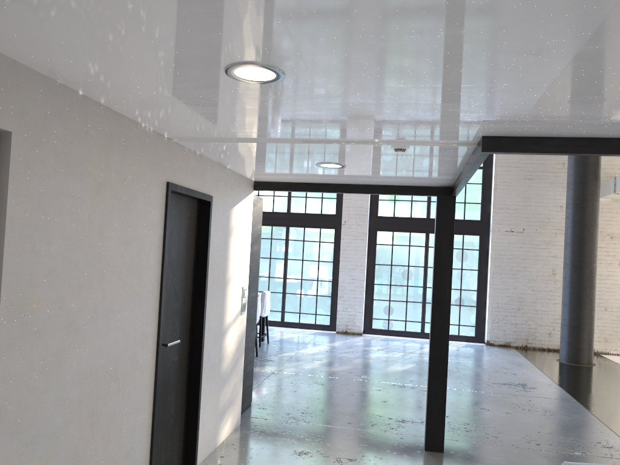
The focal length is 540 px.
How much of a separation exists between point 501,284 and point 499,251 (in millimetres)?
651

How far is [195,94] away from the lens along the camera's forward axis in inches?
90.8

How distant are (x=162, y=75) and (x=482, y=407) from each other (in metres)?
5.37

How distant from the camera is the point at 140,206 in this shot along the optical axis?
9.73 ft

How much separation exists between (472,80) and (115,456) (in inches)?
99.3

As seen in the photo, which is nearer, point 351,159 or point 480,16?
point 480,16

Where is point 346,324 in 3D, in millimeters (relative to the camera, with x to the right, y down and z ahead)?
(765, 1743, 11215)

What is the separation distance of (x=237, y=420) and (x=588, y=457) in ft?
10.2

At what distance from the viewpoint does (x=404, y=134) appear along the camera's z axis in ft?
9.29

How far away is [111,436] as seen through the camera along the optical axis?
279cm

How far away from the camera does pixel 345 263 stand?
11.3m

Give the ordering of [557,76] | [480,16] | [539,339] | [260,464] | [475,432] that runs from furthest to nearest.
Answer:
[539,339] > [475,432] > [260,464] > [557,76] > [480,16]

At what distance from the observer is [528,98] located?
2122 millimetres

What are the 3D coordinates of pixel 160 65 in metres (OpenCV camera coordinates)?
(-0.55, -0.64, 1.97)

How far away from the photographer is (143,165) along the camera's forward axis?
2983mm

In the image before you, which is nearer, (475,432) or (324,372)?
(475,432)

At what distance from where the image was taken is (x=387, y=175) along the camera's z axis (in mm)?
4299

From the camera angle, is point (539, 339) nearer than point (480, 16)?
No

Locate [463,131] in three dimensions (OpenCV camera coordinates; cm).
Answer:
(78, -55, 271)

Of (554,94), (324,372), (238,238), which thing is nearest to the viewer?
(554,94)

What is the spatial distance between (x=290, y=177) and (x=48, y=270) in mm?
2721

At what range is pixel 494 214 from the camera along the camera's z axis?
35.3 feet

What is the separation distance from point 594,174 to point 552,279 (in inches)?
92.2
